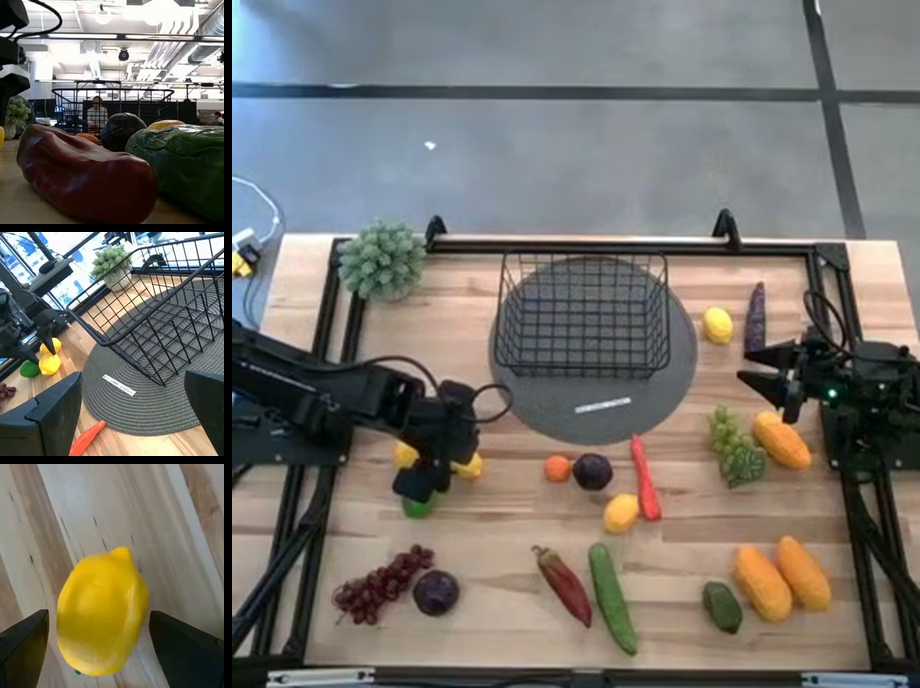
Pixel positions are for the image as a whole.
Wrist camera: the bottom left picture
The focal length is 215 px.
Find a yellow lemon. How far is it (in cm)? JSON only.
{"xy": [102, 611], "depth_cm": 10.3}
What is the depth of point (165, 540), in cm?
14.1
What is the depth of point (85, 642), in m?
0.104
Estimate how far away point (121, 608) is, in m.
0.103
